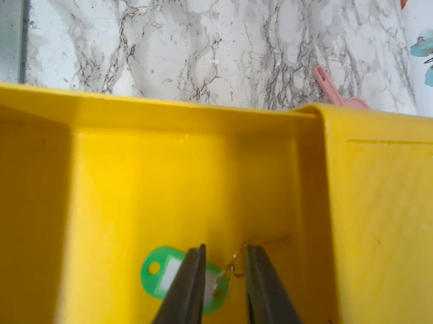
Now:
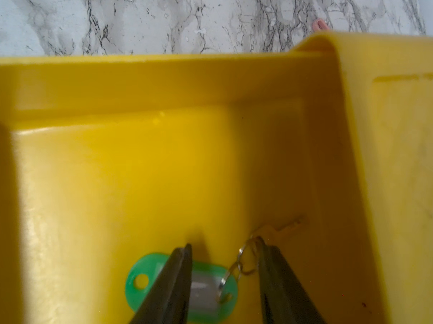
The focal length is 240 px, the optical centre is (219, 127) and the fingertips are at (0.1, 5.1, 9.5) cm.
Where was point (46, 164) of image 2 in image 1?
[94, 161]
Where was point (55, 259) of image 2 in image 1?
[91, 240]
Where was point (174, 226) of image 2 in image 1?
[185, 227]
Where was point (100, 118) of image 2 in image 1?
[141, 133]
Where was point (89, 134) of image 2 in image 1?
[130, 143]
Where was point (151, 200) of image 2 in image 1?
[170, 204]
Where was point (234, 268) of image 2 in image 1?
[227, 269]
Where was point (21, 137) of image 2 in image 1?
[79, 138]
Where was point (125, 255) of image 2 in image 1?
[143, 244]
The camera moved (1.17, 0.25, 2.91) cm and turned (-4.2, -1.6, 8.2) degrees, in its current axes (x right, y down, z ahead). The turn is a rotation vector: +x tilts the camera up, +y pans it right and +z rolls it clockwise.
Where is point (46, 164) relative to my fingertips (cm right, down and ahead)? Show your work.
In image 1: (94, 161)
Lens distortion: small
With the camera's turn undone = (94, 161) rotated by (4.2, 1.6, -8.2) degrees = (108, 159)
Shift in x = 108 - 46 = 62 px
Pixels from centre = 108 - 219 = -111 px
Depth = (focal length * move right - pixels from centre * move ahead) / shift = (240 * 1.17 - (-111) * 2.91) / 62 = (280.8 - (-323.01)) / 62 = 603.81 / 62 = 9.7 cm
Right of the camera = (x - centre x) * depth / focal length = (46 - 219) * 9.7 / 240 = -7.0 cm
Down from the camera = (y - centre y) * depth / focal length = (164 - 127) * 9.7 / 240 = 1.5 cm
From the fingertips = (right, down, depth) - fingertips = (-7.0, 1.5, 9.7) - (0.1, 5.1, 9.5) = (-7.1, -3.6, 0.2) cm
Between the fingers? no
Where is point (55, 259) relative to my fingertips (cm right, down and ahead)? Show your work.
In image 1: (91, 240)
Lens distortion: small
With the camera's turn undone = (91, 240) rotated by (4.2, 1.6, -8.2) degrees = (119, 234)
Shift in x = 119 - 55 = 64 px
Pixels from centre = 119 - 219 = -100 px
Depth = (focal length * move right - pixels from centre * move ahead) / shift = (240 * 1.17 - (-100) * 2.91) / 64 = (280.8 - (-291)) / 64 = 571.8 / 64 = 8.9 cm
Right of the camera ≈ -6.1 cm
Down from the camera ≈ 4.6 cm
From the fingertips = (right, down, depth) - fingertips = (-6.1, 4.6, 8.9) - (0.1, 5.1, 9.5) = (-6.2, -0.5, -0.6) cm
Between the fingers? no
